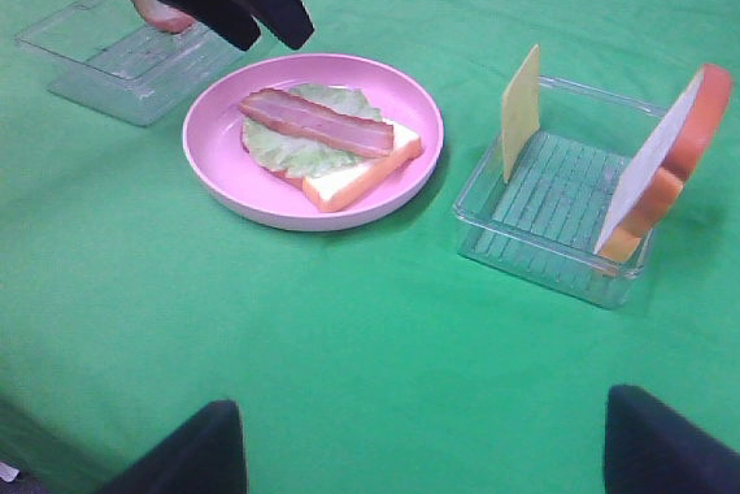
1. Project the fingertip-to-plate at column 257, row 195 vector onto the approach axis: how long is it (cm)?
38.7
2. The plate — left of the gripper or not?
yes
